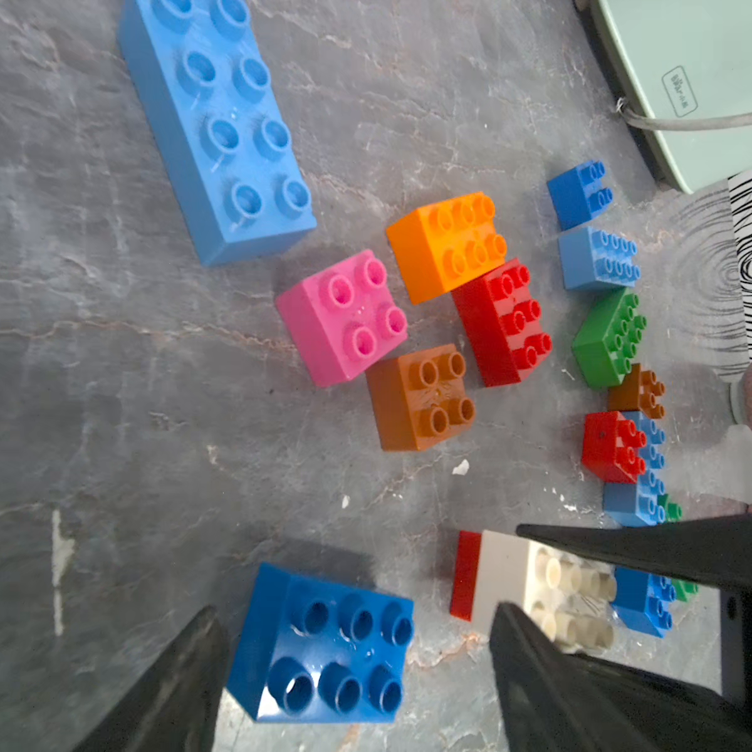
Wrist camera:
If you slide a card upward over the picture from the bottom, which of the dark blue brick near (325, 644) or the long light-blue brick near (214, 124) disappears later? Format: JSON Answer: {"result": "the long light-blue brick"}
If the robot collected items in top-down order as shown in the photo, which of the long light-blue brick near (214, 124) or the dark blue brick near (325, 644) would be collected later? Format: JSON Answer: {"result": "the dark blue brick"}
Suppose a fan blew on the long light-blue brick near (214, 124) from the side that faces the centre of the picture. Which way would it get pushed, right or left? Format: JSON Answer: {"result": "left"}
